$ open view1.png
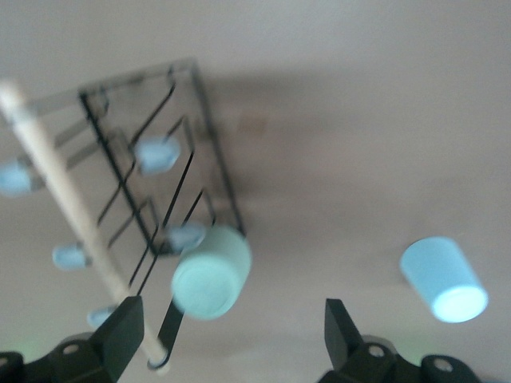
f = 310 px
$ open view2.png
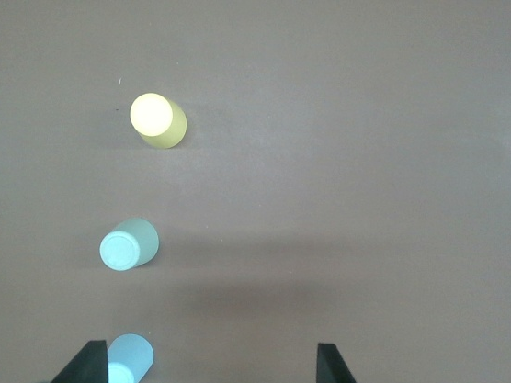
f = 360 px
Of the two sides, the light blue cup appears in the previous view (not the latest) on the right.
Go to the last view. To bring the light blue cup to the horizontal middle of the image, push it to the right.
